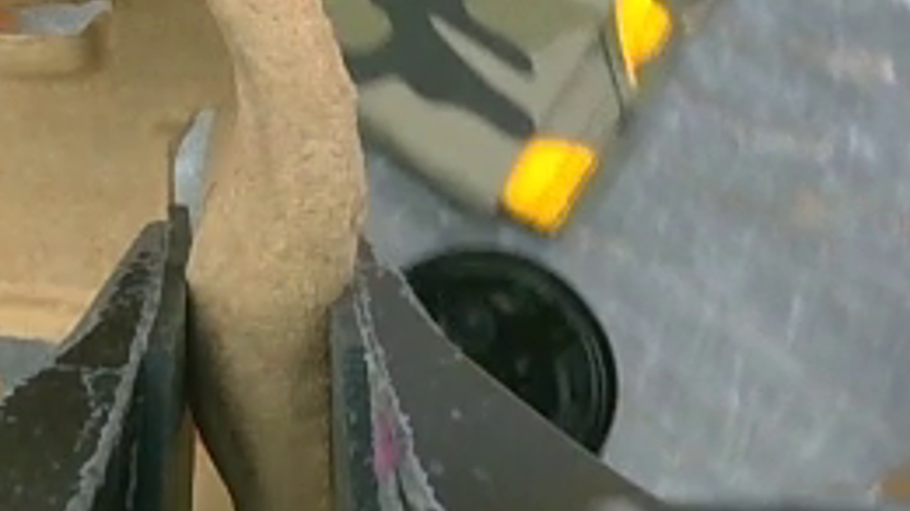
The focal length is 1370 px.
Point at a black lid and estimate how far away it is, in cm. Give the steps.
Position in the image: (502, 306)
Endpoints: (437, 252), (614, 400)
Apparent size = √((614 - 437)² + (400 - 252)²) = 231 px
Real size ≈ 7.7 cm
Depth = focal length × real size / apparent size = 1370 × 7.7 / 231 = 45.7 cm
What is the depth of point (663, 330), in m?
0.542
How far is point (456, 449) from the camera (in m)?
0.088
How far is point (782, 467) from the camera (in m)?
0.524
